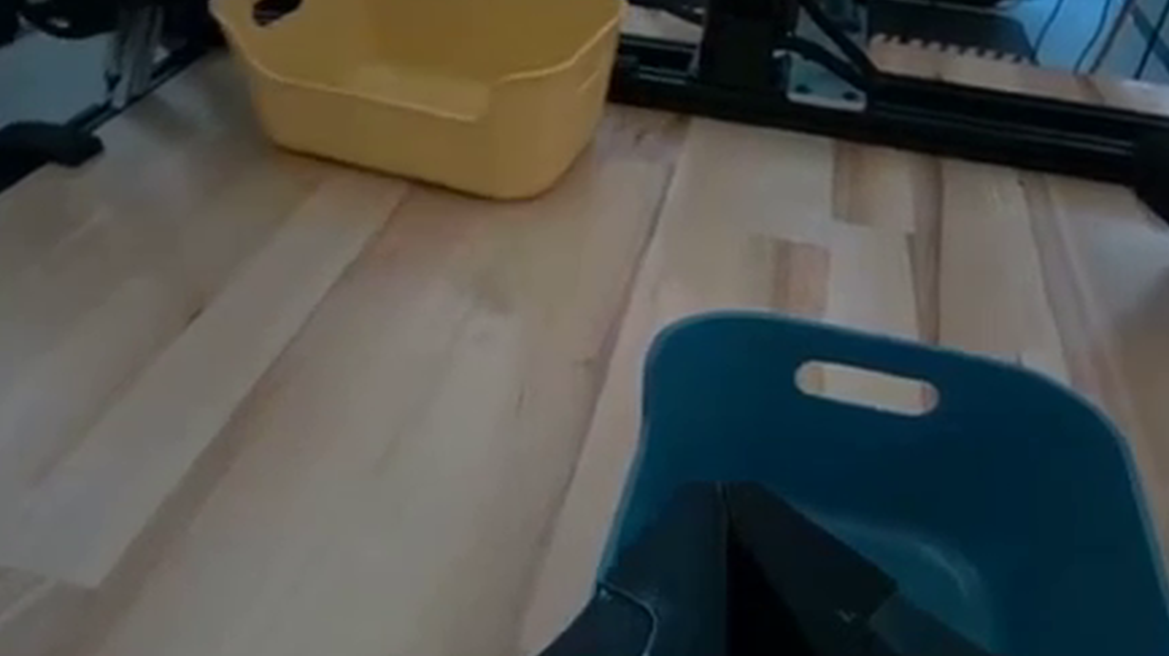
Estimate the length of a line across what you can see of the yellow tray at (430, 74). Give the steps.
Actual span ≈ 20.6 cm
Edges: (221, 23), (604, 104)
Span in pixels = √((604 − 221)² + (104 − 23)²) = 391 px
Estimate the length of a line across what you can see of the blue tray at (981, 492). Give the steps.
Actual span ≈ 14.7 cm
Edges: (643, 413), (1158, 567)
Span in pixels = √((1158 − 643)² + (567 − 413)²) = 538 px
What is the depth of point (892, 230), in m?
0.485
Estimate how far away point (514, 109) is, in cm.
42.9
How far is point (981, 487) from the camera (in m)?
0.297
